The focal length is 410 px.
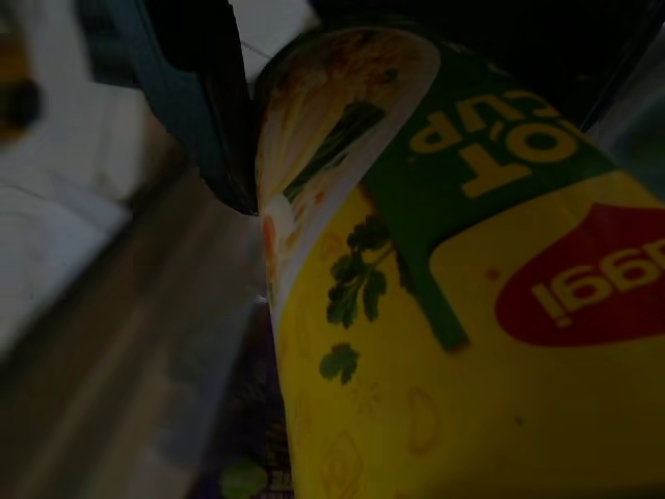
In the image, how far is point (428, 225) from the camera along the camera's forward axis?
62 mm

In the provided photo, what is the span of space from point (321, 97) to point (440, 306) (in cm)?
4.3

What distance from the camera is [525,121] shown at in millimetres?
60

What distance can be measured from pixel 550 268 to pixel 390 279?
0.072ft

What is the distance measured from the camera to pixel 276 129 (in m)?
0.08

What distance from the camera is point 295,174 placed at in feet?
0.23

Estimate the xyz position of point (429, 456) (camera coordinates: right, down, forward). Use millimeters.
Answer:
(12, 25, 53)

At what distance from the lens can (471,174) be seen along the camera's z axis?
0.06 meters

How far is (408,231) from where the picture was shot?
0.06 meters

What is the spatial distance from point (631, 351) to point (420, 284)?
2.7cm

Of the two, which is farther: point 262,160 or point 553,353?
point 262,160

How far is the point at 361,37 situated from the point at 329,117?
0.02 m

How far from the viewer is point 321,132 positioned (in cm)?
6.9

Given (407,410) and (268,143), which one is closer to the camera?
(407,410)

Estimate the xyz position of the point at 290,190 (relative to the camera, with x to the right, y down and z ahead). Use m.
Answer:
(-0.007, -0.011, 0.070)

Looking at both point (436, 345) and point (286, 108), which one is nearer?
point (436, 345)

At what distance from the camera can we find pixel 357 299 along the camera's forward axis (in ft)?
0.21

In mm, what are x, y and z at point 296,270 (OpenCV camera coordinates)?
(-6, 2, 65)

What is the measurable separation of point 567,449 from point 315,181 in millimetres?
49

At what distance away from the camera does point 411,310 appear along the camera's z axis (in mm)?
61
